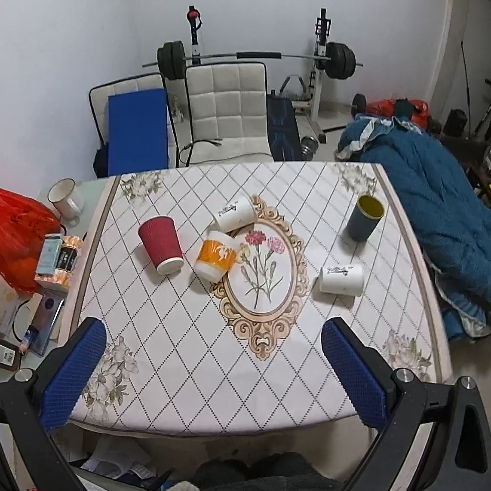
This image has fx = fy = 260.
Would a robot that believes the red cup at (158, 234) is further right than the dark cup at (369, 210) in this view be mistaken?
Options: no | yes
yes
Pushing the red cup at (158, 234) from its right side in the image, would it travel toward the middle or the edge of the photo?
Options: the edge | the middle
the edge
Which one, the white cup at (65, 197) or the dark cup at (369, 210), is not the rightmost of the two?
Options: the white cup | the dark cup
the white cup
